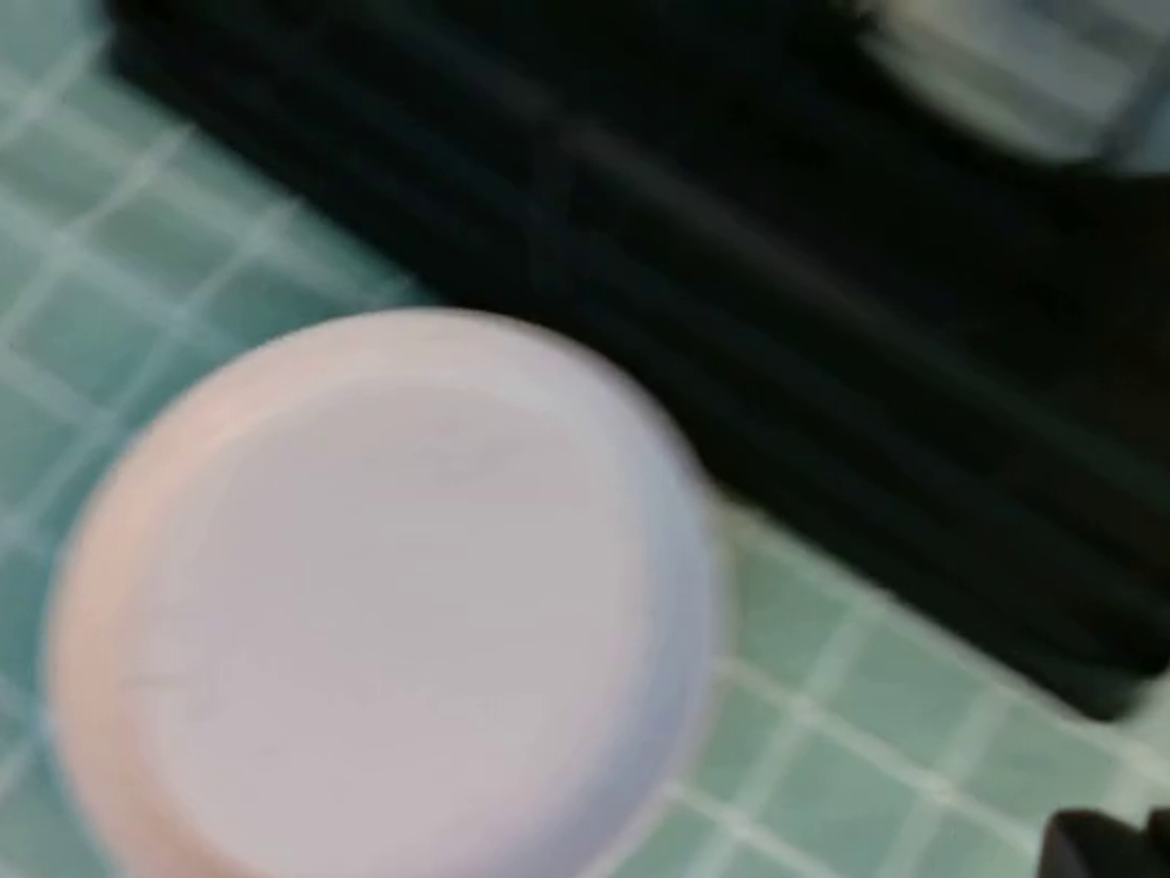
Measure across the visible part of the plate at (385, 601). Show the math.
Real size ≈ 20.0 cm
Edges: (46, 677), (720, 598)
Size in the image = √((720 − 46)² + (677 − 598)²) = 679 px
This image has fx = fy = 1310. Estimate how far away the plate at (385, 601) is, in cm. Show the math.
Depth = focal length × real size / size in the image = 1310 × 20.0 / 679 = 38.6 cm
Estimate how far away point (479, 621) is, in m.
0.41
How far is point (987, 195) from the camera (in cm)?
46.1
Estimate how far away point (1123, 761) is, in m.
0.42
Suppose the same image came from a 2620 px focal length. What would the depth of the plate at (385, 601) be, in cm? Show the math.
Depth = focal length × real size / size in the image = 2620 × 20.0 / 679 = 77.2 cm
